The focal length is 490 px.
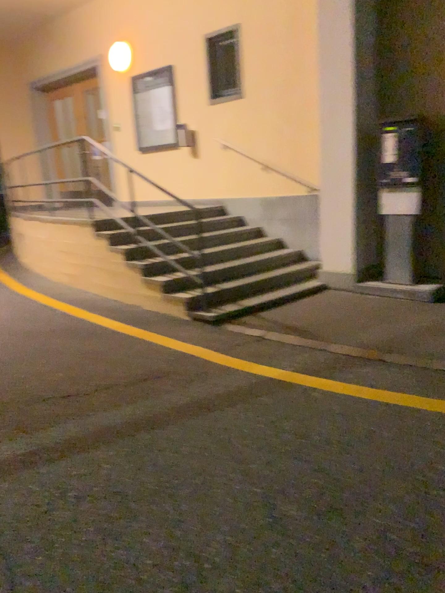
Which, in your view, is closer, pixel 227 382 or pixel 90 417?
pixel 90 417

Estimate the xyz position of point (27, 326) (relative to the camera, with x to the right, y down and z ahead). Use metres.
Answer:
(-1.86, 0.35, 4.74)

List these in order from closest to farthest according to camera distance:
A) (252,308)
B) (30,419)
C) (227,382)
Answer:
(30,419) < (227,382) < (252,308)

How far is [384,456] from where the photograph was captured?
2.50 metres

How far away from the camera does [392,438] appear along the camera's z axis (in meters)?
2.65

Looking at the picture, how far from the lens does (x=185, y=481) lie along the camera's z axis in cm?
238

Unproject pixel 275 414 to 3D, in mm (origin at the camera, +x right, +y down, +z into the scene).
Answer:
(326, 748, 2965)

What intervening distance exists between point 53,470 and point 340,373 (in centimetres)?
196

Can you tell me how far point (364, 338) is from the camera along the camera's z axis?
158 inches

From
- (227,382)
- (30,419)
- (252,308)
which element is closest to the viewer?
(30,419)

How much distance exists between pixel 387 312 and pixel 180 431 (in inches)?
98.6

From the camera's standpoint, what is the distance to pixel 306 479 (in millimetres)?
2352

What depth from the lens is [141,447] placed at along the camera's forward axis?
8.81 feet

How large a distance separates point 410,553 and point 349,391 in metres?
1.35

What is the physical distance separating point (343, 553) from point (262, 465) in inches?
25.2

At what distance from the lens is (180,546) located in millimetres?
1986

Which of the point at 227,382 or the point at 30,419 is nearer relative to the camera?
the point at 30,419

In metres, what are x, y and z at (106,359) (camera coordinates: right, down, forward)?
(-0.91, 0.55, 3.91)

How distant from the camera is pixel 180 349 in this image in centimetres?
406

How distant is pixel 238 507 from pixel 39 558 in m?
0.84

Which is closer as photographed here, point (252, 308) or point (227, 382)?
point (227, 382)

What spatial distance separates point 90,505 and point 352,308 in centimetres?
317

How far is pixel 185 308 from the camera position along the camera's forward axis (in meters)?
4.82
